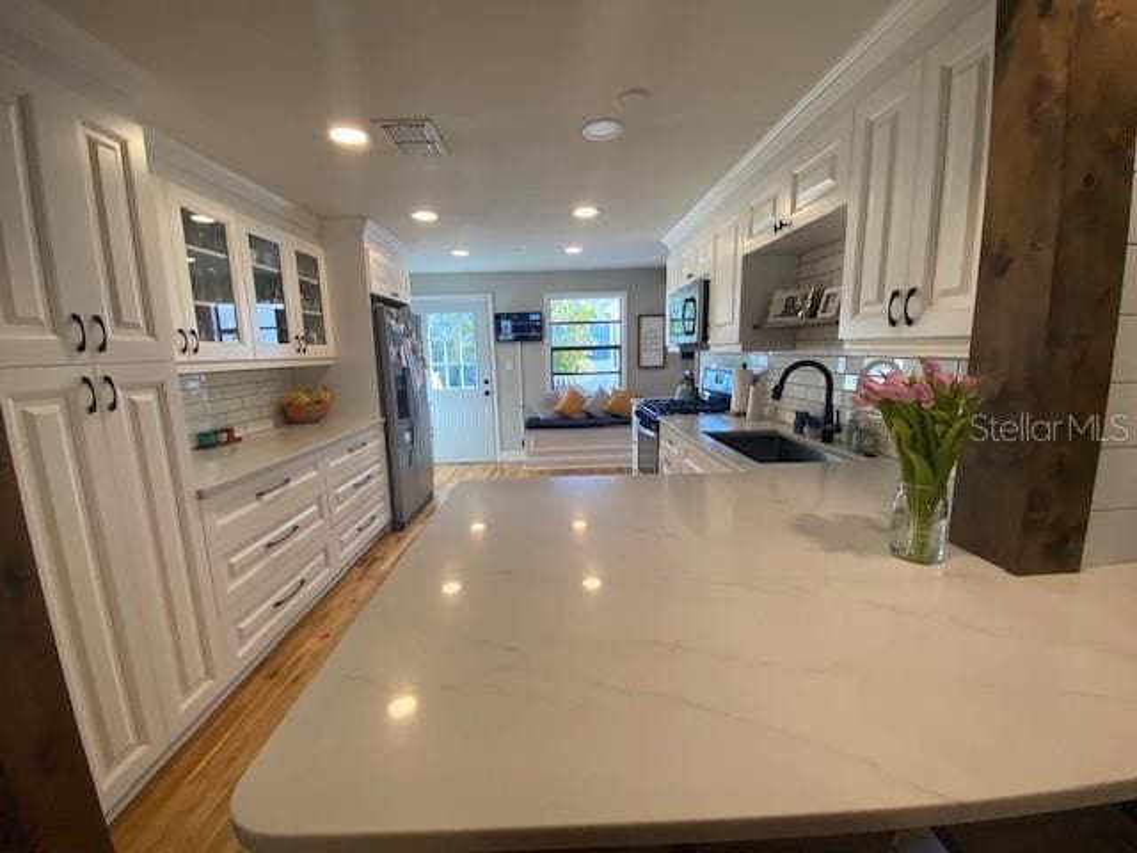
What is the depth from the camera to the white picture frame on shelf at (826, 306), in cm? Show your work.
Edge pixels: (833, 286), (825, 321)
True size across the view ≈ 15.9 cm
Apparent size = √((833 - 825)² + (321 - 286)²) = 36 px
Focal length ≈ 490 px
Depth = focal length × true size / apparent size = 490 × 15.9 / 36 = 216.4 cm
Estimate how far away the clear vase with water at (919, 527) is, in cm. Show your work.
Edge pixels: (919, 487), (920, 564)
True size across the view ≈ 14.5 cm
Apparent size = √((920 - 919)² + (564 - 487)²) = 77 px
Depth = focal length × true size / apparent size = 490 × 14.5 / 77 = 92.3 cm
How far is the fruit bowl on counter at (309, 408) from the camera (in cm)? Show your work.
Edge pixels: (281, 405), (330, 405)
True size across the view ≈ 33.6 cm
Apparent size = 330 - 281 = 49 px
Depth = focal length × true size / apparent size = 490 × 33.6 / 49 = 336.0 cm
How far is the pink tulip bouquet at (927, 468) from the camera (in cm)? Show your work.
Edge pixels: (895, 370), (938, 563)
True size across the view ≈ 36.0 cm
Apparent size = √((938 - 895)² + (563 - 370)²) = 198 px
Depth = focal length × true size / apparent size = 490 × 36.0 / 198 = 89.1 cm
